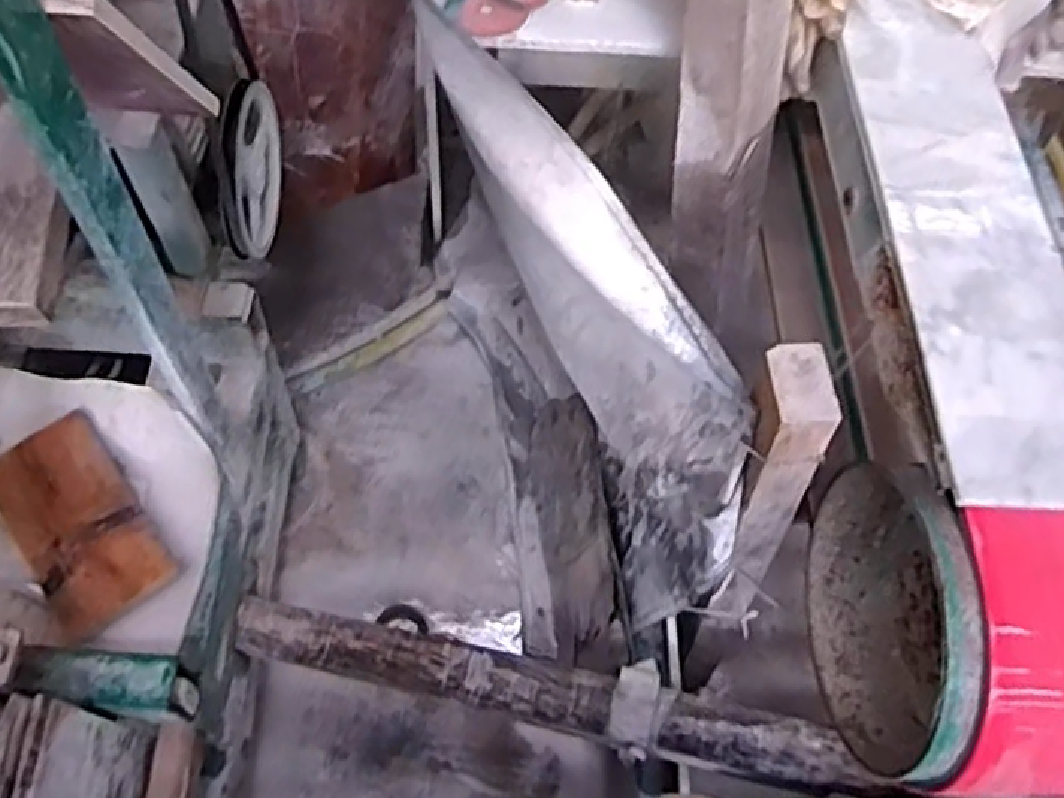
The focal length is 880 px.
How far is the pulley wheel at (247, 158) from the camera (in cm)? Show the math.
Edges: (249, 79), (253, 260)
True size ≈ 22.1 cm
Size in the image = √((253 - 249)² + (260 - 79)²) = 181 px
Depth = focal length × true size / size in the image = 880 × 22.1 / 181 = 107.4 cm
